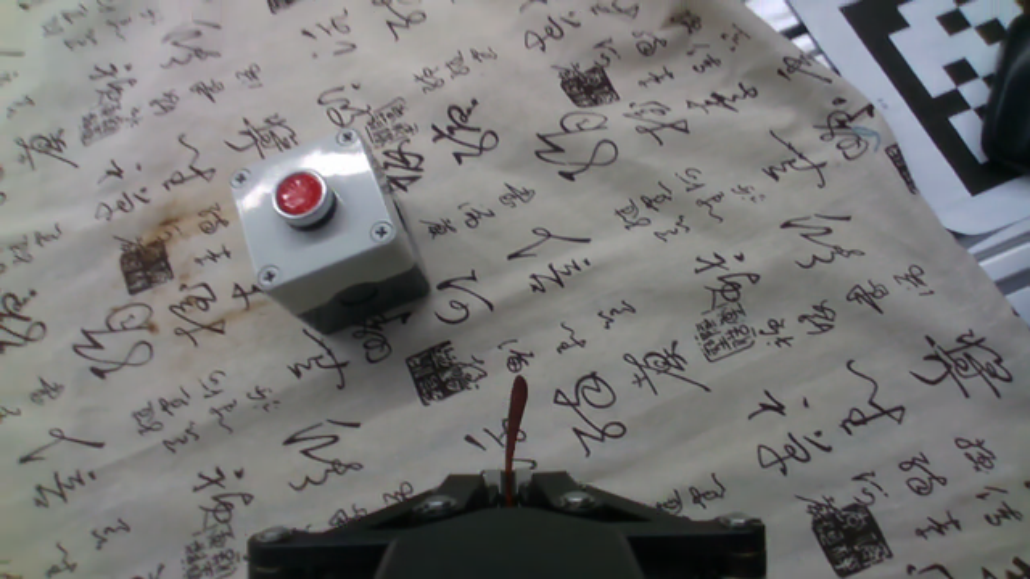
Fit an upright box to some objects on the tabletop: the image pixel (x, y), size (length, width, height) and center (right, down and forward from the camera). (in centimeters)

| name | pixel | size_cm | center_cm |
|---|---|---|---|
| white box with red button | [327, 238] | [7.7, 7.5, 9.3] | [-9.7, -2.9, 40.0] |

